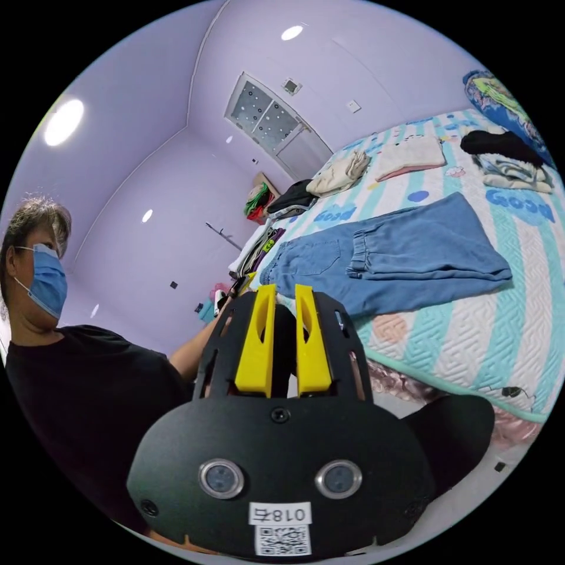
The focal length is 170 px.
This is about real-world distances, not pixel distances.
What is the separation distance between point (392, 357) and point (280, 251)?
1.575 ft

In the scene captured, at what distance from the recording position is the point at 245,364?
6.7cm

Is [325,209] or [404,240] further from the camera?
[325,209]

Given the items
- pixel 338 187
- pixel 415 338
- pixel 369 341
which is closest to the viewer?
pixel 415 338

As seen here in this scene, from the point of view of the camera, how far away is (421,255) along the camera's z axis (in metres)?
0.232

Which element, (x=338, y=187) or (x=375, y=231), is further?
(x=338, y=187)

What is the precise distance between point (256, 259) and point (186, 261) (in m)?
1.949

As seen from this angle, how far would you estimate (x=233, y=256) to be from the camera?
97.56 inches

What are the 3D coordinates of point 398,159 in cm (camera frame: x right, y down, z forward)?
(41.8, -47.1, 40.7)

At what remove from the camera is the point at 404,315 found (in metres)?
0.221

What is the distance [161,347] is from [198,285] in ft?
4.069

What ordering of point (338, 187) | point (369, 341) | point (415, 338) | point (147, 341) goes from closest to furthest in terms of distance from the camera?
point (415, 338)
point (369, 341)
point (338, 187)
point (147, 341)

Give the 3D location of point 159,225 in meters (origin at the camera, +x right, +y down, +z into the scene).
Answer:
(-1.823, -0.930, 1.914)

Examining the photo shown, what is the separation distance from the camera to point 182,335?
91.46 inches

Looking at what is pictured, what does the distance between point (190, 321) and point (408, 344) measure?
274.8 cm

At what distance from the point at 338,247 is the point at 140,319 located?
290.5 cm

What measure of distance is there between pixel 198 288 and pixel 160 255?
758mm

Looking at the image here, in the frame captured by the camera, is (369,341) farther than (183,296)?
No

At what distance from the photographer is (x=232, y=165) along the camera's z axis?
7.100 ft

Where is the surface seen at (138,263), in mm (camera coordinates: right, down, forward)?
(-2154, -369, 1869)

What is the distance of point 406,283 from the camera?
22.5 cm

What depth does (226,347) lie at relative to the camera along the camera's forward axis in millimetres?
73

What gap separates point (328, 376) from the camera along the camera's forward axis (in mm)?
63
